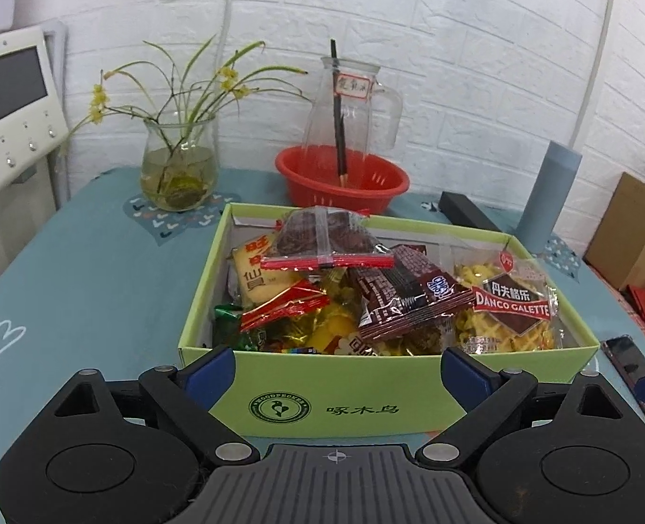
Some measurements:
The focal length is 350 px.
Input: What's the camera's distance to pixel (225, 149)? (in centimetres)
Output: I'd say 55.5 cm.
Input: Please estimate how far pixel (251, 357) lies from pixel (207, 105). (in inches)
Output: About 14.9 in.
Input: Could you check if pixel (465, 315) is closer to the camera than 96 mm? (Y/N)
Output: N
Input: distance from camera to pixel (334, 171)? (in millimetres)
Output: That's 496 mm.
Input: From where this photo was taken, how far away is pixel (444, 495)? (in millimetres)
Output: Maybe 46 mm.
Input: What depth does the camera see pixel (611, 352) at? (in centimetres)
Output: It's about 31.6 cm away.
